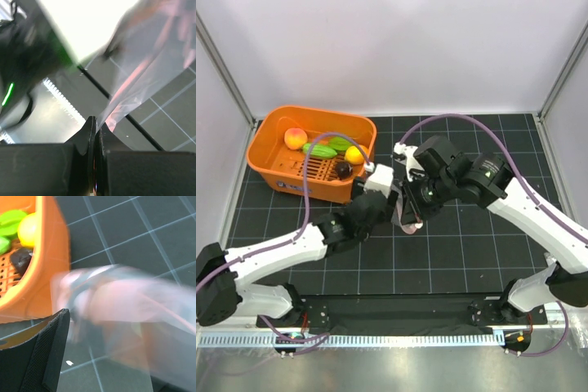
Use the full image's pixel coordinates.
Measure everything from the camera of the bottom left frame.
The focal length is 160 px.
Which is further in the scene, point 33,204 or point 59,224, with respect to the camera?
point 33,204

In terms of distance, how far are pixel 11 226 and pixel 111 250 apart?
223 mm

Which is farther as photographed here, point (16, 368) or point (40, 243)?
point (40, 243)

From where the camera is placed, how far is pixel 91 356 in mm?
307

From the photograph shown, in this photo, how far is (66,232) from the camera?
34.6 cm

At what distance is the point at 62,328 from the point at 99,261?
0.838 feet

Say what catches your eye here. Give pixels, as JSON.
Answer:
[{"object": "bag", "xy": [148, 306]}]

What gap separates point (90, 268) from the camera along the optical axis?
36.2 cm

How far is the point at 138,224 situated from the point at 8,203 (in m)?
0.292

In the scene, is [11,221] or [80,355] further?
[11,221]

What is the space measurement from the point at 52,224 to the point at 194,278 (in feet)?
0.921

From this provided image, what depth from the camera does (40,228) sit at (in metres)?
0.201

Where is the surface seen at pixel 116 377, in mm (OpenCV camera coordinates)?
(33, 152, 288)

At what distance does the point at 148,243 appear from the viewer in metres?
0.350

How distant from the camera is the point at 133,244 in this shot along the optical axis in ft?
1.171

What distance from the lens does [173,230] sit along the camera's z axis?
13.67 inches

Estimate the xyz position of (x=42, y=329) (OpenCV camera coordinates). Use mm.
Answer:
(-33, 21, 98)

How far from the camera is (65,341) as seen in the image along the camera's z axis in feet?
0.457
